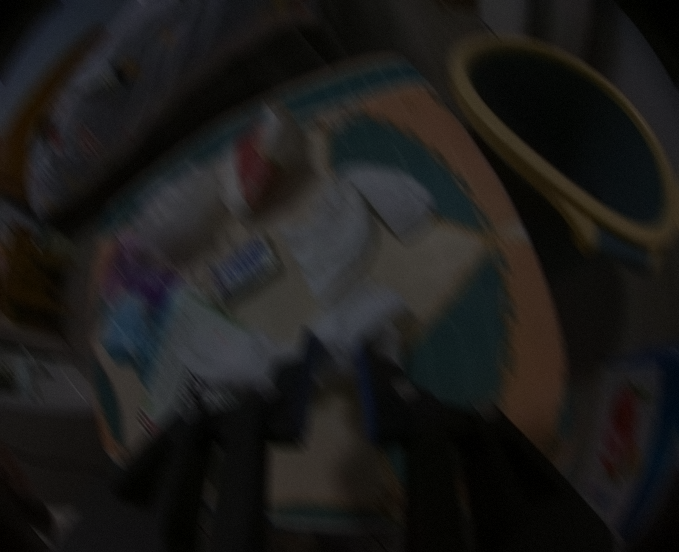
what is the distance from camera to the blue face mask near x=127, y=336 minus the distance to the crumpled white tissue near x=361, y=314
0.057 meters
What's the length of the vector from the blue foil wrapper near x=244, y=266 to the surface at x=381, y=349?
0.110 meters
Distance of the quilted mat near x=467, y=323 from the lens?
0.131 meters
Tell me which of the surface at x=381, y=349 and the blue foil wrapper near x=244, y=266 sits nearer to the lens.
the surface at x=381, y=349
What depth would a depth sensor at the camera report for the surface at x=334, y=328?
0.119 meters
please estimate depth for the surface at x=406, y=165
0.167 meters
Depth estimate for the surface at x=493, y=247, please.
0.135 meters
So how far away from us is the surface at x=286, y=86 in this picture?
0.390 meters
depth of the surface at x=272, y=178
0.203 meters
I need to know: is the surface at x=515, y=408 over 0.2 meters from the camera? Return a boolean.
false
